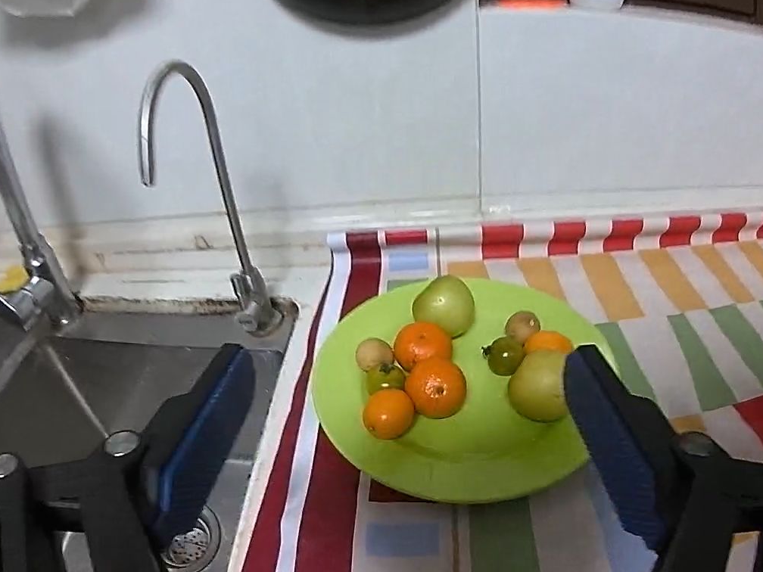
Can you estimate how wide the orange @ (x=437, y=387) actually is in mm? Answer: 38 mm
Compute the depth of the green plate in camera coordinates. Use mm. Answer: 269 mm
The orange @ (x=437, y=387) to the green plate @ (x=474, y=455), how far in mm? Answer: 52 mm
